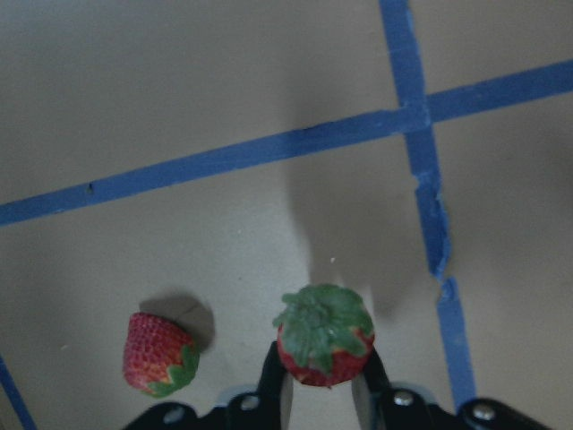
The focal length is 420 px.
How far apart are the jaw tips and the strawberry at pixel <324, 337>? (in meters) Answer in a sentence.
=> Measured at the fingertips, my distance to the strawberry at pixel <324, 337> is 0.033 metres.
